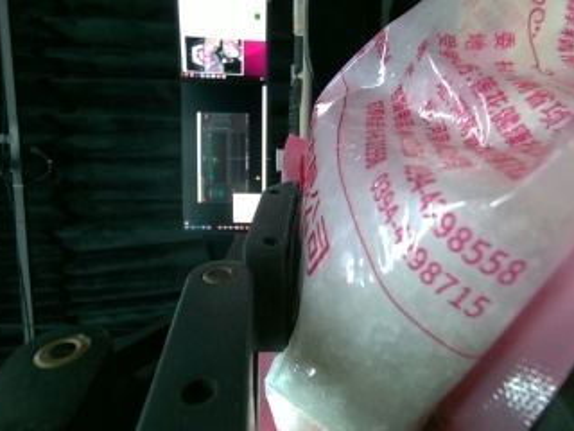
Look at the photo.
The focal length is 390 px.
How far back from the lens is the bag located at [481, 223], in feet? Number only.
0.2
depth check: the spot at [438, 365] vs the spot at [122, 155], which is farther
spot at [122, 155]
Tell me the distance from the viewpoint to the spot at [92, 300]. [feet] Number only.
7.7
